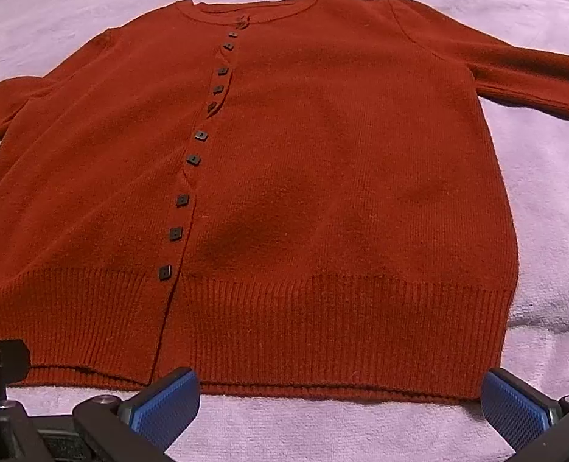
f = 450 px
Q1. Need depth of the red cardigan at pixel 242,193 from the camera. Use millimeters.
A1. About 319 millimeters

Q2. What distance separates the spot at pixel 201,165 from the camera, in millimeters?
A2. About 343 millimeters

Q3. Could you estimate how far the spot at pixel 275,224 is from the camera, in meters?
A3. About 0.303 meters

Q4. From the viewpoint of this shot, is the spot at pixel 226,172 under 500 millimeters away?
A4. Yes

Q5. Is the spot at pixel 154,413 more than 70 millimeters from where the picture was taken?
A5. Yes

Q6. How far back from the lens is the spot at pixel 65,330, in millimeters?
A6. About 279 millimeters

